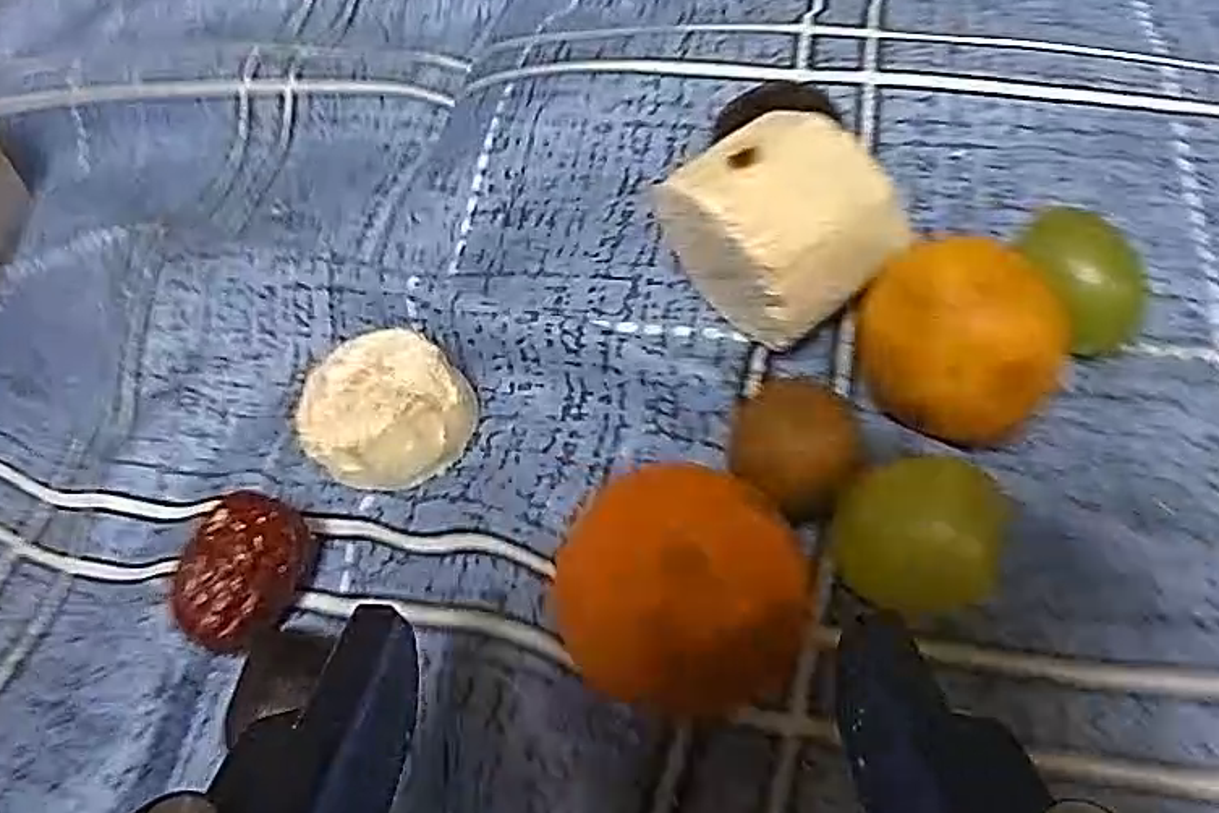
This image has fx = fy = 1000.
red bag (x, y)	no red bag in this image
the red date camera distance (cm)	16
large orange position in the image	(680, 590)
